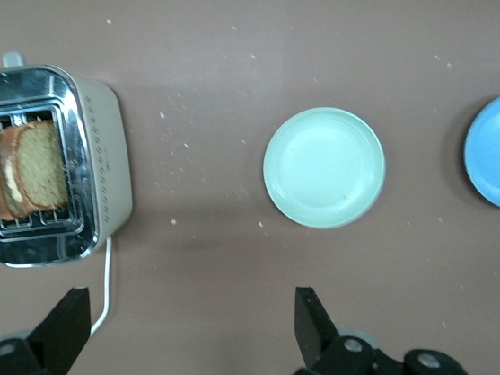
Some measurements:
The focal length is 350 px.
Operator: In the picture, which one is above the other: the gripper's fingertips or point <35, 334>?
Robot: the gripper's fingertips
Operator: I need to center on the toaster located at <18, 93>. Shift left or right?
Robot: left
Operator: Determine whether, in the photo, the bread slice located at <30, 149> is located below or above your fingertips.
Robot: above
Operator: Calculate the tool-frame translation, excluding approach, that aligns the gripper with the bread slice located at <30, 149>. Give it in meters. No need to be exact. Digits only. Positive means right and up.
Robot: [-0.20, 0.06]
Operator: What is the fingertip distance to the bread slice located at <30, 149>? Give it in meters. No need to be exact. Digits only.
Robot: 0.32
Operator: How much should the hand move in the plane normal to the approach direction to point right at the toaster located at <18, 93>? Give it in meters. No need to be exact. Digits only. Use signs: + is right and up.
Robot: [-0.22, 0.12]
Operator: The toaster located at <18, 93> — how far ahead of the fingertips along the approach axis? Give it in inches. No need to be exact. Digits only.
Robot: 10
